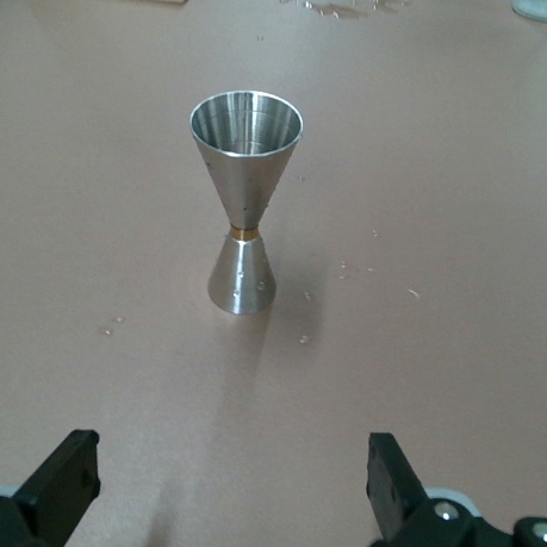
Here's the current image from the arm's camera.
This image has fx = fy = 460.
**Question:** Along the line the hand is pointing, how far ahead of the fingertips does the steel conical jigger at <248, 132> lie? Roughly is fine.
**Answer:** 0.06 m

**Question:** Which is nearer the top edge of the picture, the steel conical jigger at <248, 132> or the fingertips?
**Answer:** the steel conical jigger at <248, 132>

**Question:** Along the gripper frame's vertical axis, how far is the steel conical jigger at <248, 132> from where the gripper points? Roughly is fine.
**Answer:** up: 0.12 m

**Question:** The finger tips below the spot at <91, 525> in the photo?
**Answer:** no

